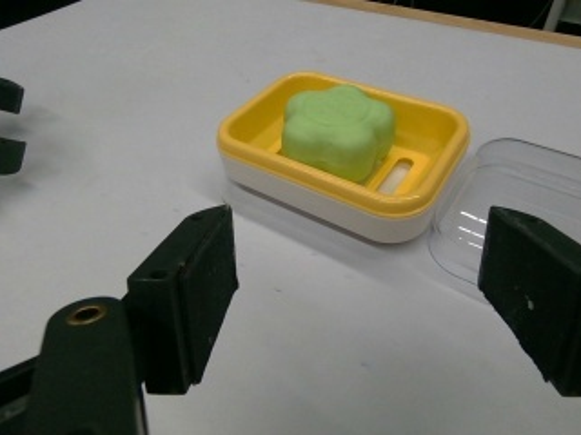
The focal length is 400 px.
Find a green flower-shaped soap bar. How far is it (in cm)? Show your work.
Location: (336, 129)
Endpoints: (286, 109), (390, 148)
Apparent size = √((390 − 286)² + (148 − 109)²) = 111 px
Physical size ≈ 6.2 cm
Distance = focal length × physical size ÷ apparent size = 400 × 6.2 ÷ 111 = 22.3 cm
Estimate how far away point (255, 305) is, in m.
0.187
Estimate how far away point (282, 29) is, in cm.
40.5
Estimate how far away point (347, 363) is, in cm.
16.6
